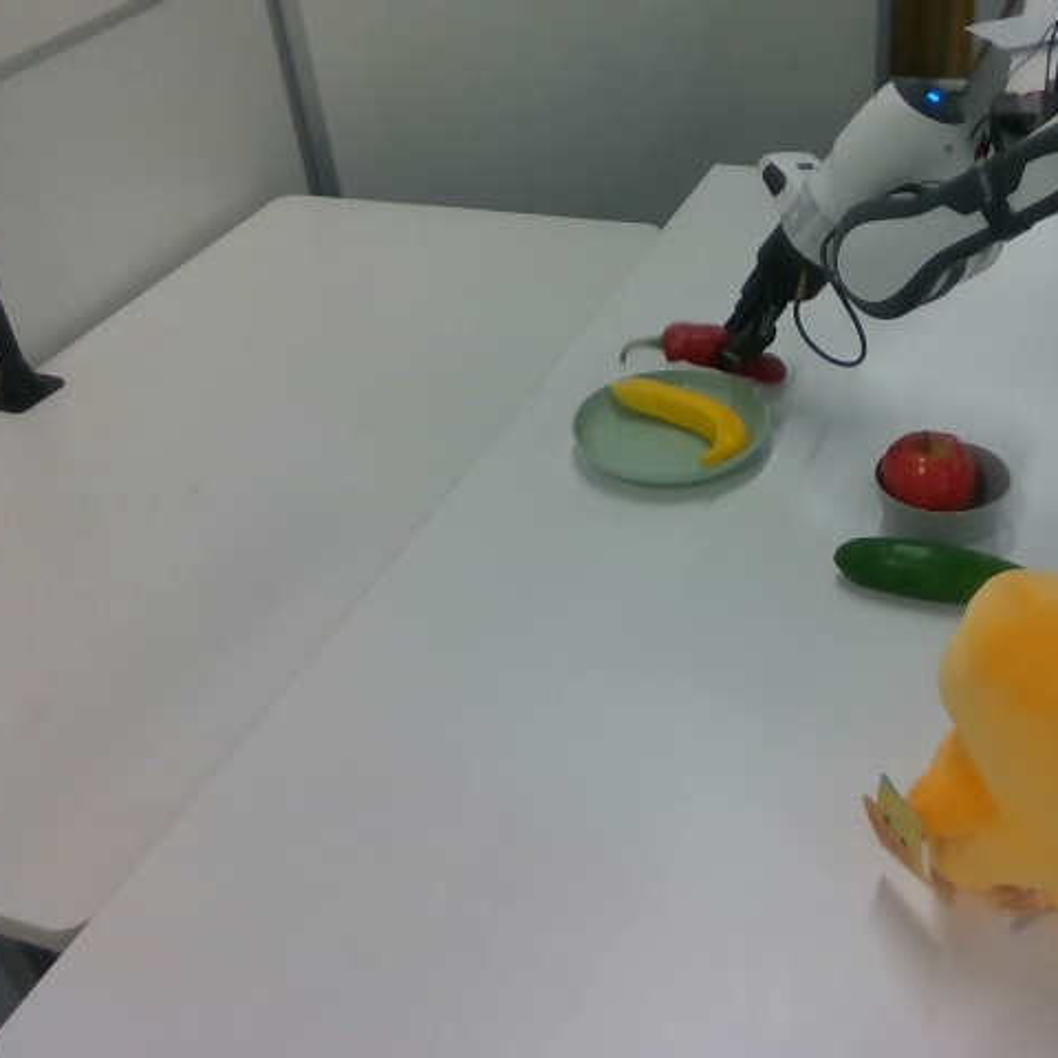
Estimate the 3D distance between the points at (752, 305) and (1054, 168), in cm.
38.4
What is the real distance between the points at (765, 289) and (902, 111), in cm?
24.1
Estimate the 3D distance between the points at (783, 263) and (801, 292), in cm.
3.5
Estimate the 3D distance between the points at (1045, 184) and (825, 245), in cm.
25.9
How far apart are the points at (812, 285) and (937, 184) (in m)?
0.170
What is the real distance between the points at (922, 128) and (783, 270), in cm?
19.9
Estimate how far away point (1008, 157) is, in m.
1.036
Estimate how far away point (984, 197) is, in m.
1.052
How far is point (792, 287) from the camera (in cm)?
129.7
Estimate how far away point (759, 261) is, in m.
1.308
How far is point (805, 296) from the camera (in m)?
1.309
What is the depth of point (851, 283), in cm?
113.4
